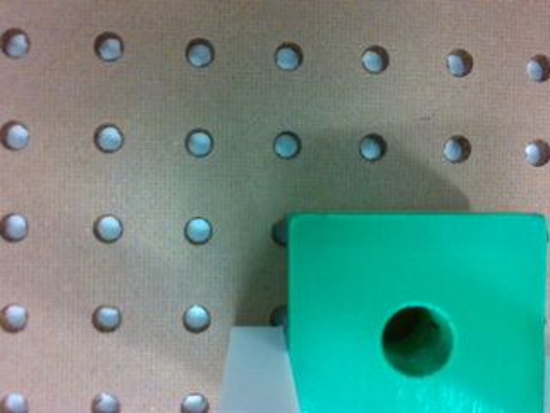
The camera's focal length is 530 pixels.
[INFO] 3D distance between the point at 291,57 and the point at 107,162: 61 mm
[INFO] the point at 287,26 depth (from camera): 152 mm
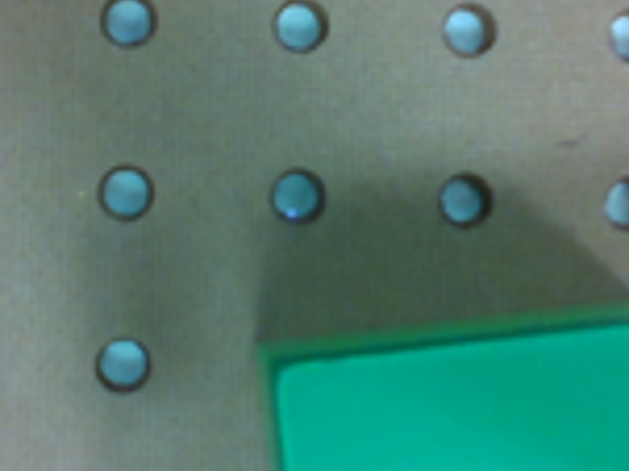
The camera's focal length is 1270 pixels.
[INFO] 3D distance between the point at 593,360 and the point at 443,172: 42 mm
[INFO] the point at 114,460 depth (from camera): 186 mm
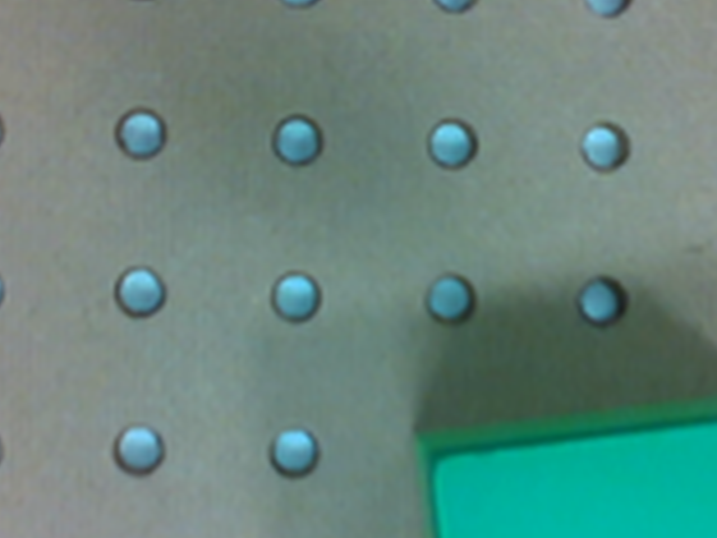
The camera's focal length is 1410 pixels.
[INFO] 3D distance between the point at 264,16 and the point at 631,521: 98 mm
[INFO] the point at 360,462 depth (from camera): 230 mm
